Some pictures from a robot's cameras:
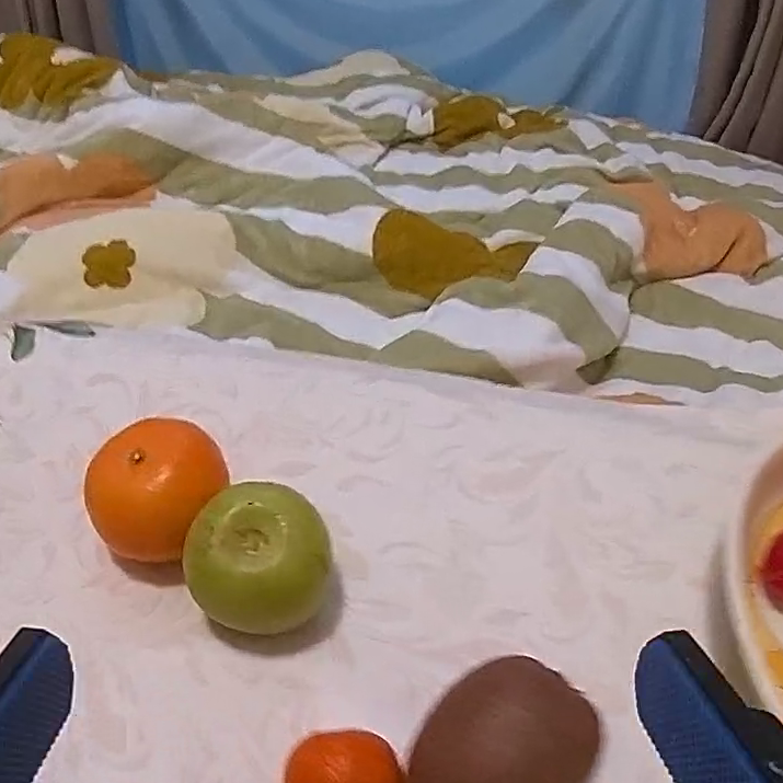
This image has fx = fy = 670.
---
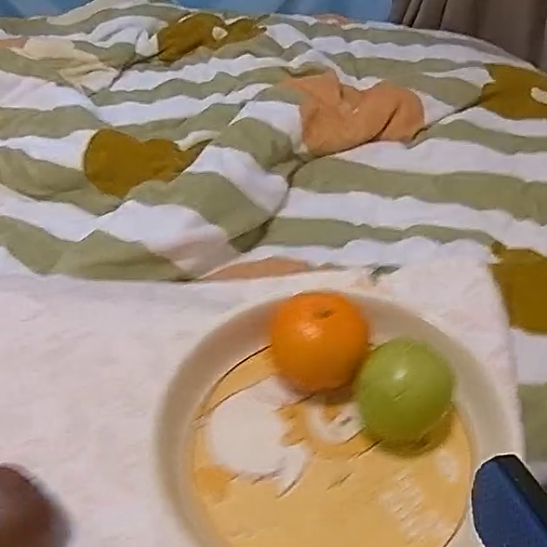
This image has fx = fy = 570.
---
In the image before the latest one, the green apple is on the left.
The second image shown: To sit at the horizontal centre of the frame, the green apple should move left.
